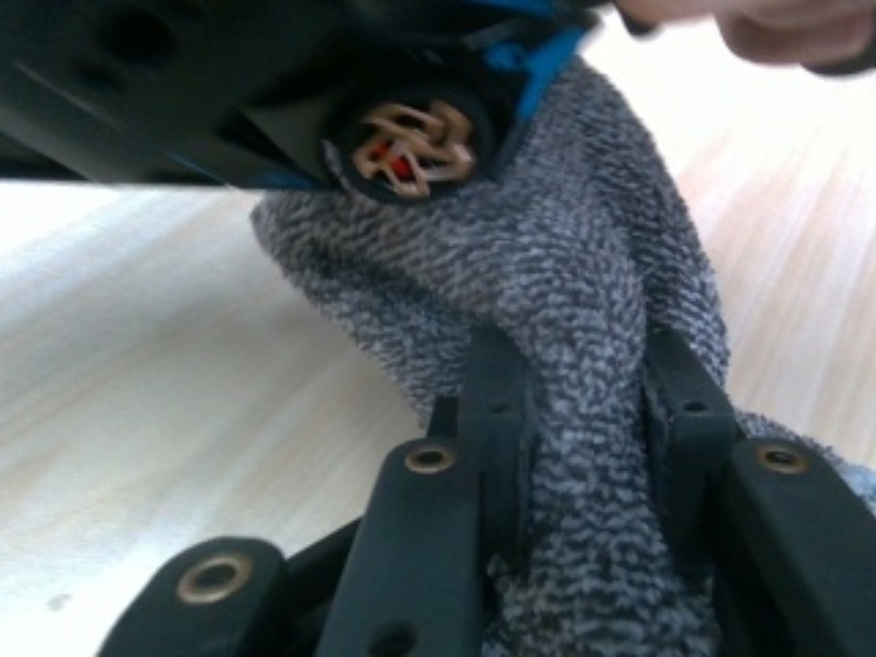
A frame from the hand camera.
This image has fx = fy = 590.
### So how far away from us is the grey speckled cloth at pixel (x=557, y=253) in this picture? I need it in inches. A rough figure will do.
Approximately 4 in.

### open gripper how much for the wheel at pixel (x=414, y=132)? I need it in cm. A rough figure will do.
Approximately 2 cm.

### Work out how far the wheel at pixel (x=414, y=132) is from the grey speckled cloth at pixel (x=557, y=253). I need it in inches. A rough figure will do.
Approximately 1 in.

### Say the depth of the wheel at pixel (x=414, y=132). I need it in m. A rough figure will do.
Approximately 0.07 m.

